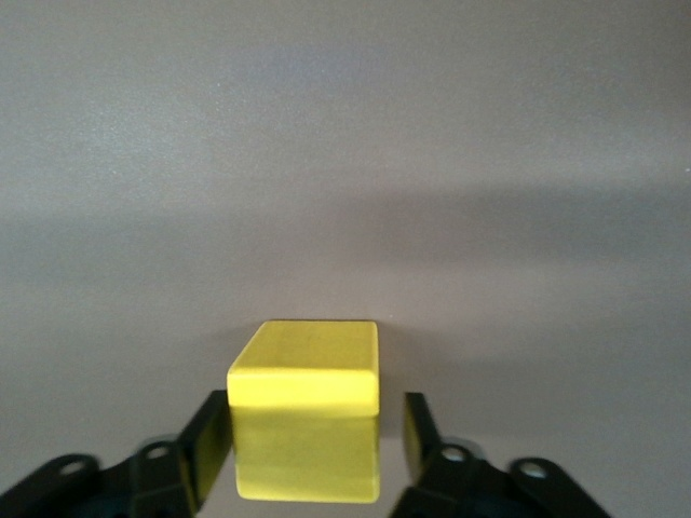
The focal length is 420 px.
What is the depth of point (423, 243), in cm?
17.0
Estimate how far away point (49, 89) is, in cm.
16.6
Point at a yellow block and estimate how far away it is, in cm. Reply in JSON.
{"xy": [303, 380], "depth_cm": 13.2}
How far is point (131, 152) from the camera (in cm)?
17.0
